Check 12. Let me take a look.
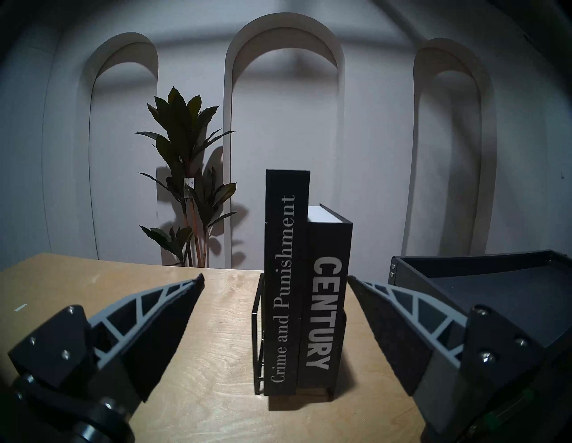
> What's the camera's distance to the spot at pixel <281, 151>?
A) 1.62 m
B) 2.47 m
A
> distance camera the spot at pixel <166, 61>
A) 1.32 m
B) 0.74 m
A
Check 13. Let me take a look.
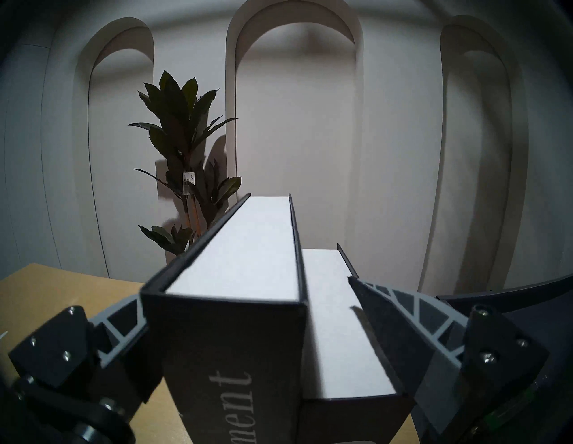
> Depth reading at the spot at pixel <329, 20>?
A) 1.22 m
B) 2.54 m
A
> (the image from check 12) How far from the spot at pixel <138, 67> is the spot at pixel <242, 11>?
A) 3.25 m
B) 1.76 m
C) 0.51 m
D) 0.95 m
D
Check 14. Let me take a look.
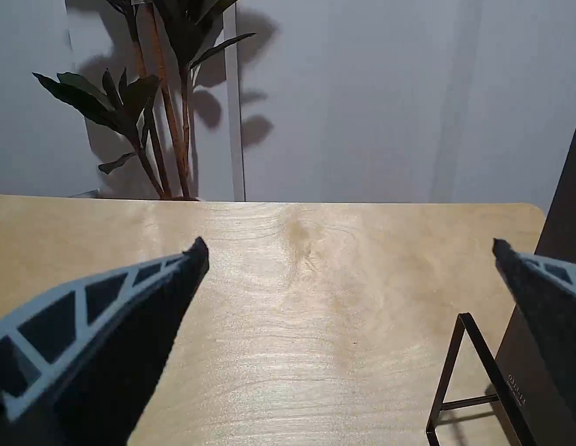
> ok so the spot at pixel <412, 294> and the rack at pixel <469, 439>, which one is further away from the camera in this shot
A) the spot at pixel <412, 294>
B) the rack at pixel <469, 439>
A
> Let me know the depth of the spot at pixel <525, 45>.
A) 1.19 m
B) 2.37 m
A
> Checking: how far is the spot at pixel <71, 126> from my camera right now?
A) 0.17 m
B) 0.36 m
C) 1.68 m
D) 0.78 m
C
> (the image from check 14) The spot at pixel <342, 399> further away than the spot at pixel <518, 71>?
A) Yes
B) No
B
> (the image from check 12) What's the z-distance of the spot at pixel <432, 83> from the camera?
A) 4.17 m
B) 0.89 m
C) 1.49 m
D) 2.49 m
C
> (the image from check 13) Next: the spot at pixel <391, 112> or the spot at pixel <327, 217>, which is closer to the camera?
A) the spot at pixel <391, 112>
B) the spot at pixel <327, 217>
A
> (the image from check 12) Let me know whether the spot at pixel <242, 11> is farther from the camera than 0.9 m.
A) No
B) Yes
B
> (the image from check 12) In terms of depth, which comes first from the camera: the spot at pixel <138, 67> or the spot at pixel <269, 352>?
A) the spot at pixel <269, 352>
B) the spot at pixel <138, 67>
A
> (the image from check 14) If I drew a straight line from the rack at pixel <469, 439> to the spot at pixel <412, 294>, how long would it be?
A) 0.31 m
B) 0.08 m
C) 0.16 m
C
